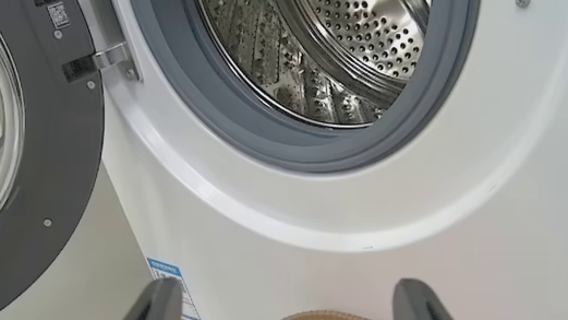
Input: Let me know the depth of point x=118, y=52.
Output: 55.0 centimetres
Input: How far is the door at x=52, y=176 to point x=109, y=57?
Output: 13.2 centimetres
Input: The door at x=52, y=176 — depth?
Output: 52.2 centimetres
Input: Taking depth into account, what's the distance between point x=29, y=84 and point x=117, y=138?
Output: 14.8 centimetres
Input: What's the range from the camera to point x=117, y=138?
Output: 62.5 centimetres
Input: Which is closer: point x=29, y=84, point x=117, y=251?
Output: Point x=29, y=84
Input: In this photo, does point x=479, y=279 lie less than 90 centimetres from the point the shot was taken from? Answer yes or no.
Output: Yes
